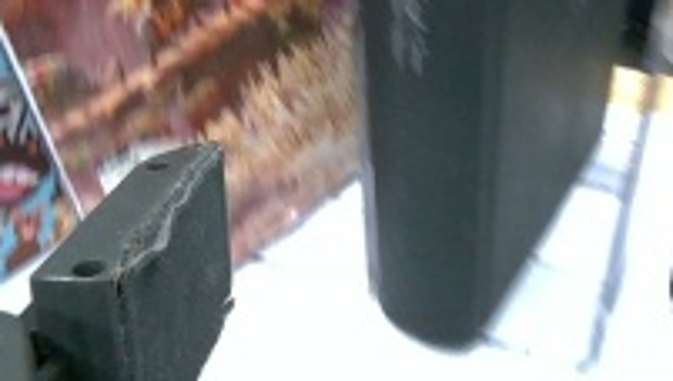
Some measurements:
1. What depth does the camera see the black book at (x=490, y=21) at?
180 mm
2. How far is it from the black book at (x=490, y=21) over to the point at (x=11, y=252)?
208 mm
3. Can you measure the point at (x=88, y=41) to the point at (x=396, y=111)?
92 mm
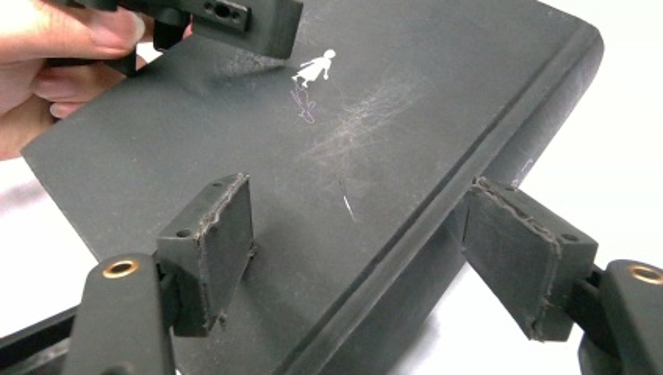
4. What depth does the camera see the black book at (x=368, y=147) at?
133 mm
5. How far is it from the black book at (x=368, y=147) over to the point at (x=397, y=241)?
39 mm
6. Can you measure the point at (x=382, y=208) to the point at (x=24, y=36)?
153 mm
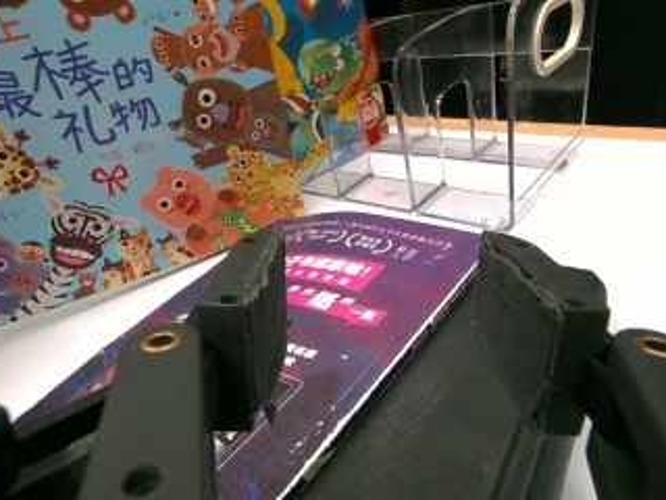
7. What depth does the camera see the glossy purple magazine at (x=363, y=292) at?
218 mm
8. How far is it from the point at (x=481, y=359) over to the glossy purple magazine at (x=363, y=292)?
64 mm
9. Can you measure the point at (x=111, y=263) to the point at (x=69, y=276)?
29 mm
